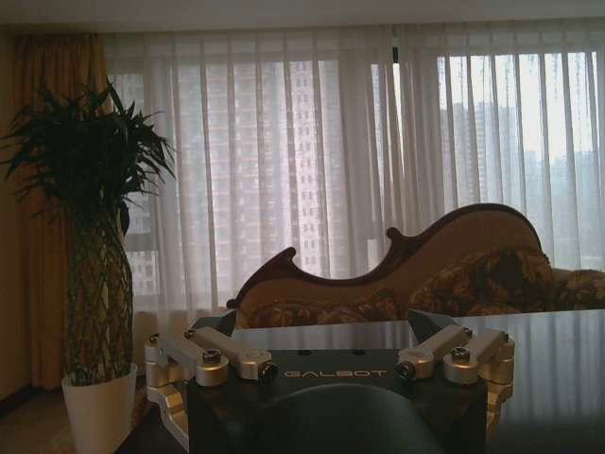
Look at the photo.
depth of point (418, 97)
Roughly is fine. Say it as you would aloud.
two hundred sixty centimetres

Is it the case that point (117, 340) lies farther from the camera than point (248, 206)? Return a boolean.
false

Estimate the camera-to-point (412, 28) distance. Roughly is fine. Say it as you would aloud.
two hundred fifty-eight centimetres

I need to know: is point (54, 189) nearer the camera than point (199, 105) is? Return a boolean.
true

